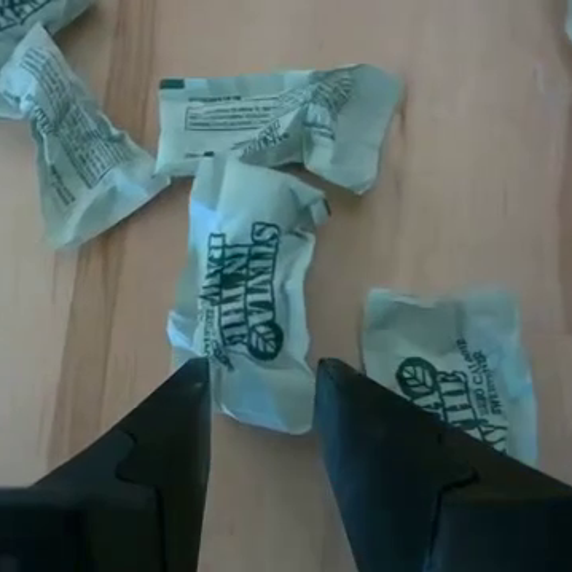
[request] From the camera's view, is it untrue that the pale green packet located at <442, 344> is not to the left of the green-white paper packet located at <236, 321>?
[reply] No.
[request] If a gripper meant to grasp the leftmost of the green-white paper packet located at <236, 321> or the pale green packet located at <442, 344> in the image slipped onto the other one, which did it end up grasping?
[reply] The pale green packet.
